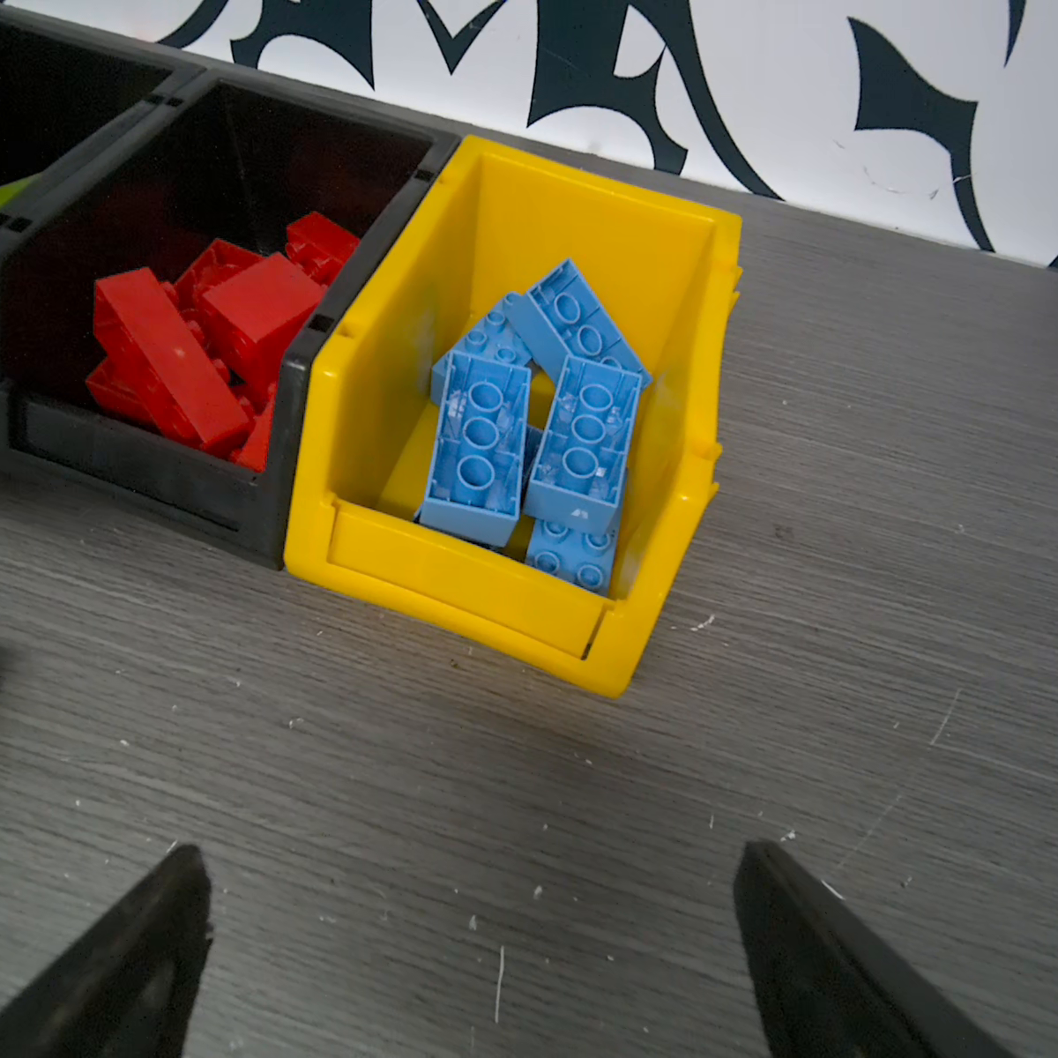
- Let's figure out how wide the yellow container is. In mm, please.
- 123mm
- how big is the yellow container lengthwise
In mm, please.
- 183mm
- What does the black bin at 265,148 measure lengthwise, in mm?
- 186mm
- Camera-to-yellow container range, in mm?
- 257mm
